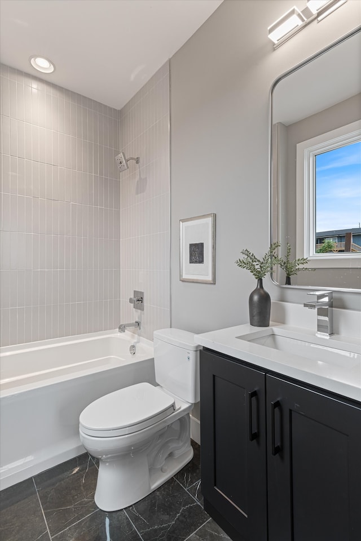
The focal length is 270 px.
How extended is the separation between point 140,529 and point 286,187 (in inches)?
66.8

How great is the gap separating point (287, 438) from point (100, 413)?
0.91 m

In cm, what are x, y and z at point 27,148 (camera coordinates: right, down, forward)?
(-126, -101, 223)

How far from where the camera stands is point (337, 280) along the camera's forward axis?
112cm

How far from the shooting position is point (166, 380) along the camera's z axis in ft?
5.44

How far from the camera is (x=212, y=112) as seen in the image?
5.59 feet

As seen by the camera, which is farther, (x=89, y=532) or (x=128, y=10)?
(x=128, y=10)

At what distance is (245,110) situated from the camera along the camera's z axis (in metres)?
1.49

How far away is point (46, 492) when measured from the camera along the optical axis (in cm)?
142

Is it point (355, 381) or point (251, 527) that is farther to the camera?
point (251, 527)

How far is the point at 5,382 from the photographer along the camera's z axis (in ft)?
6.64

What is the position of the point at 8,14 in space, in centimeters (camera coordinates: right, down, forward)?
(-108, -161, 170)

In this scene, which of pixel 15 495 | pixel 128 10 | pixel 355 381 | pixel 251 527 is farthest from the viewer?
pixel 128 10

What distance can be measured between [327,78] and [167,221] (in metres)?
1.27

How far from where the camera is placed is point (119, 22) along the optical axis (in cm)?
176

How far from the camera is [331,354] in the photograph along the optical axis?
1.02 meters

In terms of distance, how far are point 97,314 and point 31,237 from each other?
91cm

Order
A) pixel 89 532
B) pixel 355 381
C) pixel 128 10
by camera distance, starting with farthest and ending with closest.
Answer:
1. pixel 128 10
2. pixel 89 532
3. pixel 355 381

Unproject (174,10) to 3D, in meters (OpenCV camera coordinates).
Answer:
(-0.04, -1.60, 1.66)

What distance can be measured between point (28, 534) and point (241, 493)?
3.16 feet

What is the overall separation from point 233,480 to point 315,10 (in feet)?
6.39

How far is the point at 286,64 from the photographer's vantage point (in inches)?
50.7
